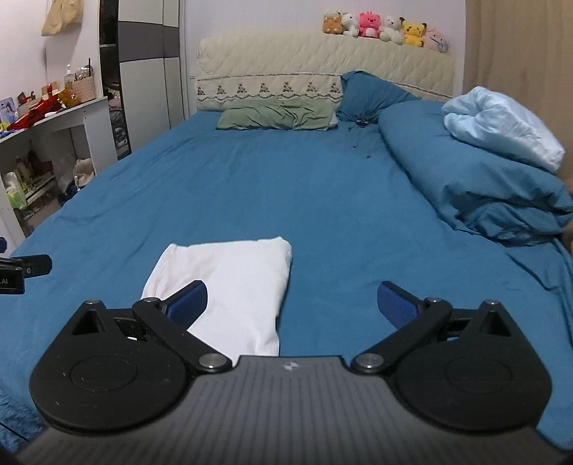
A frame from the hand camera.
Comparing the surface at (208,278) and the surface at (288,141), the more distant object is the surface at (288,141).
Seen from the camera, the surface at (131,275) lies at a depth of four hundred seventy-five millimetres.
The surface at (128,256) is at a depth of five hundred twenty-two millimetres.
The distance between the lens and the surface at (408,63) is one thousand three hundred sixty-eight millimetres.
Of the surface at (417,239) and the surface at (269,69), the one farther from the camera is the surface at (269,69).
